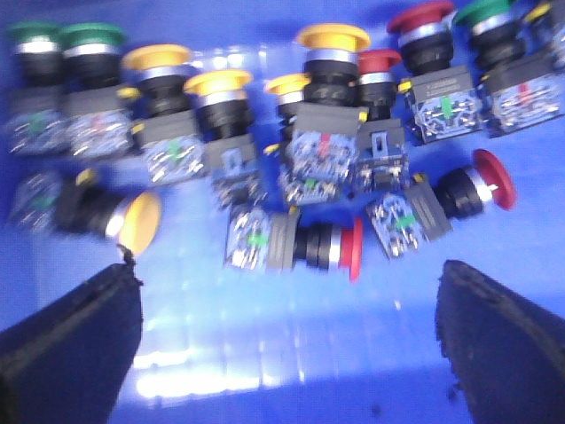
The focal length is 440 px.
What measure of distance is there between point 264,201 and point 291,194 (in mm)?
19

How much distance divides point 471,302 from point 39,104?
0.826 ft

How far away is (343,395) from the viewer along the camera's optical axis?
0.890ft

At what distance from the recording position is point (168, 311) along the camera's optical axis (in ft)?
0.91

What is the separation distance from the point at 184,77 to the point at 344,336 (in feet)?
0.60

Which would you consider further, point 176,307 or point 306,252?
point 176,307

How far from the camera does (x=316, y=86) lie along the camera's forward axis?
0.22m

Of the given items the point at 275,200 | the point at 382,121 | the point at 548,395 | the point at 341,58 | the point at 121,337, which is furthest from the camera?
the point at 275,200

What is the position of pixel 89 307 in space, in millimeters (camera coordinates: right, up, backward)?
(-39, -19, -91)

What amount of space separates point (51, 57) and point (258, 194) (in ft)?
0.48

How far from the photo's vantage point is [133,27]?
0.28 meters

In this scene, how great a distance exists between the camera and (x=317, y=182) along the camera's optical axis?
252mm

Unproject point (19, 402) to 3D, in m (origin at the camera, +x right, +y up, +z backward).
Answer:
(-0.040, -0.029, -0.068)

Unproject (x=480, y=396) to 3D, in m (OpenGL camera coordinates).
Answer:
(0.043, -0.040, -0.097)

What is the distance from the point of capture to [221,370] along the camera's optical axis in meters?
0.28

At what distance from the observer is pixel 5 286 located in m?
0.25

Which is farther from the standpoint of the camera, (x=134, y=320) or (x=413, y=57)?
(x=413, y=57)

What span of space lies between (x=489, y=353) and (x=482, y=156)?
0.18 m

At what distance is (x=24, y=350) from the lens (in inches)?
2.87

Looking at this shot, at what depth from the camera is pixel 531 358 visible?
0.254 ft

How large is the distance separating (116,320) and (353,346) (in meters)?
0.20

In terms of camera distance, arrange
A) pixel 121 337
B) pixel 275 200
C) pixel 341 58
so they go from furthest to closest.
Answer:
1. pixel 275 200
2. pixel 341 58
3. pixel 121 337

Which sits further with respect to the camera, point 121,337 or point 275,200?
point 275,200
